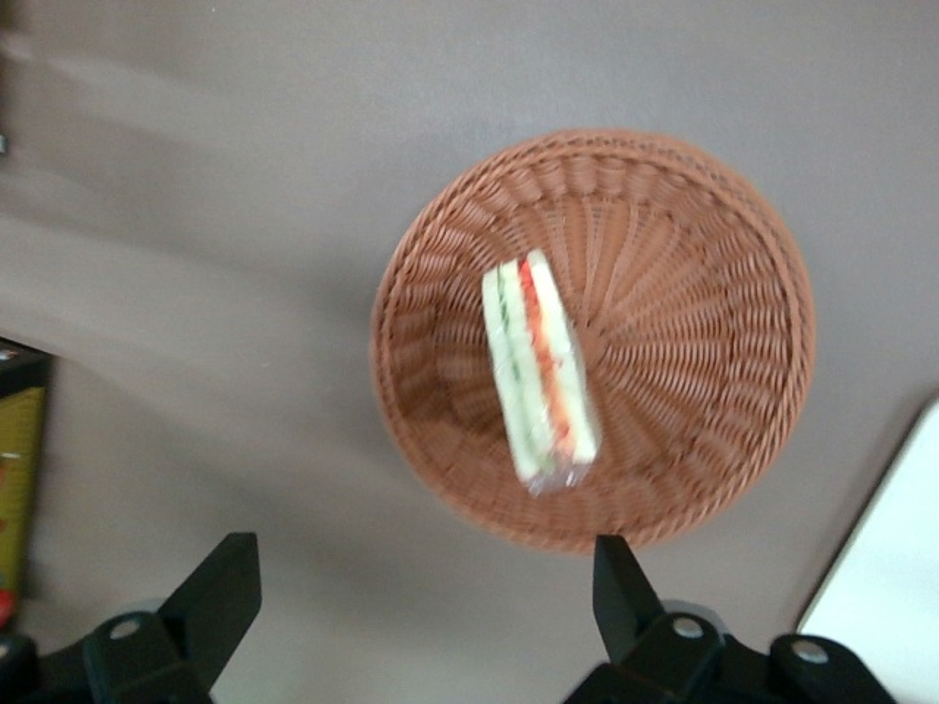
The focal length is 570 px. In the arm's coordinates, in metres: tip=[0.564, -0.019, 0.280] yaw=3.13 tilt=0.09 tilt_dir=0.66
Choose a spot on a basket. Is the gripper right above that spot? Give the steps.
Basket: pixel (704, 294)
Spot straight below the gripper: (481, 349)
Error right in the image ≈ 0.160 m
Error up in the image ≈ 0.042 m
Image right, in the arm's axes = (cos(yaw), sin(yaw)) = (cos(3.13), sin(3.13)) = (-1.000, 0.012)
Image up, in the arm's axes = (-sin(yaw), cos(yaw)) = (-0.012, -1.000)
Move = error right × image right + error up × image up = 0.160 × (-1.000, 0.012) + 0.042 × (-0.012, -1.000) = (-0.161, -0.040) m
New position = tip + move = (0.564, -0.019) + (-0.161, -0.040) = (0.403, -0.059) m
Length of the move = √((-0.161)² + (-0.040)²) = 0.166 m
Lined up (within 0.02 m)? 0.166 ≥ 0.02, so no
